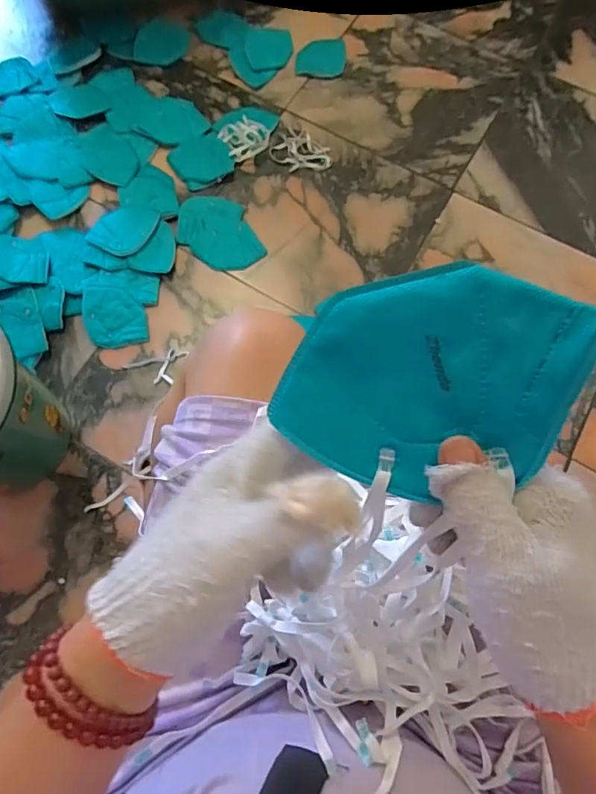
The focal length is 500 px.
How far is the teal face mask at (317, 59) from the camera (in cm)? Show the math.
Edge pixels: (295, 58), (346, 58)
Actual span ≈ 11.3 cm
Span in the image = 346 - 295 = 51 px
Depth = focal length × actual span / span in the image = 500 × 11.3 / 51 = 110.8 cm
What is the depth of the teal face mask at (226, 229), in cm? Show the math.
Edge pixels: (177, 242), (262, 243)
Actual span ≈ 16.3 cm
Span in the image = √((262 - 177)² + (243 - 242)²) = 85 px
Depth = focal length × actual span / span in the image = 500 × 16.3 / 85 = 95.9 cm
